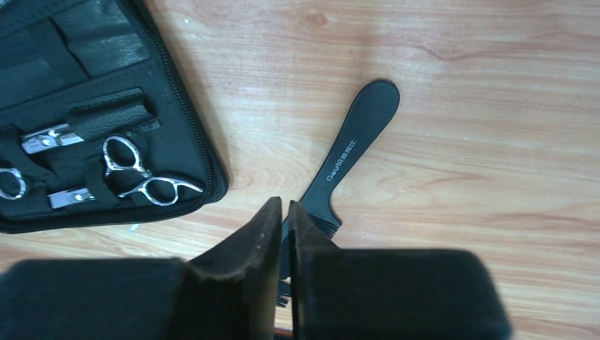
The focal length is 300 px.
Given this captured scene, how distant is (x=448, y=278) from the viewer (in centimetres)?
3.2

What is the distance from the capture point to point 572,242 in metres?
0.176

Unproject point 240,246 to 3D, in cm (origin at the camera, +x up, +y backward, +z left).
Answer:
(-2.2, -8.7, 1.6)

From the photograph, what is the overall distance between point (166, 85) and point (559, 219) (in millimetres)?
228

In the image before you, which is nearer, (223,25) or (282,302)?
(223,25)

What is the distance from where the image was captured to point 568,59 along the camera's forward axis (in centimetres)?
12.7

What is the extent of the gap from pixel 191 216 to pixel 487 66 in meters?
0.201

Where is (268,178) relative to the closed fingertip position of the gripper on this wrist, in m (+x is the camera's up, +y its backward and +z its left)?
(0.012, -0.041, 0.012)

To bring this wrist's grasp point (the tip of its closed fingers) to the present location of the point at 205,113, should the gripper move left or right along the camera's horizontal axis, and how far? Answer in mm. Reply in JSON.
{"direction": "left", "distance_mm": 46}

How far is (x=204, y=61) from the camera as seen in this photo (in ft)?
0.513

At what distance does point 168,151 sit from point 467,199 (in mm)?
178

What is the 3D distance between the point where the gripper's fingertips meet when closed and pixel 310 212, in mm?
51

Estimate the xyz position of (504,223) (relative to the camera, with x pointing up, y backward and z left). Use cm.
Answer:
(-3.3, -17.7, -12.3)

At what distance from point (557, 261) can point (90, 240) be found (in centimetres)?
34.8

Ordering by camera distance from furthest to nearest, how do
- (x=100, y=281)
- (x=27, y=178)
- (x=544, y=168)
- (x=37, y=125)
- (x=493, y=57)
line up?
(x=27, y=178) > (x=37, y=125) > (x=544, y=168) > (x=493, y=57) > (x=100, y=281)

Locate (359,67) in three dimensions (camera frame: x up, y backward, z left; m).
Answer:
(0.048, -0.144, -0.030)

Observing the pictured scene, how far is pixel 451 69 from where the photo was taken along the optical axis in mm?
138

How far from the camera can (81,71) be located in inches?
6.43

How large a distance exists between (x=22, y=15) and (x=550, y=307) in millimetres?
357

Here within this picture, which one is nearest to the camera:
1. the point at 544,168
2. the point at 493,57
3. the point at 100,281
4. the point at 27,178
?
the point at 100,281

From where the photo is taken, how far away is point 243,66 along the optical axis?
15.4 cm

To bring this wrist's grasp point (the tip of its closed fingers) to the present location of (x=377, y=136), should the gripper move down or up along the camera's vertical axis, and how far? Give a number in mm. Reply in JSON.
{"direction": "up", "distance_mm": 35}

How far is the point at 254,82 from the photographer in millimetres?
158

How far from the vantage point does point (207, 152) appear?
17.7cm

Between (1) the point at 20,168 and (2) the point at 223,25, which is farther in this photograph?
(1) the point at 20,168

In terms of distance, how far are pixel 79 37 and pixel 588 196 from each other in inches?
10.91
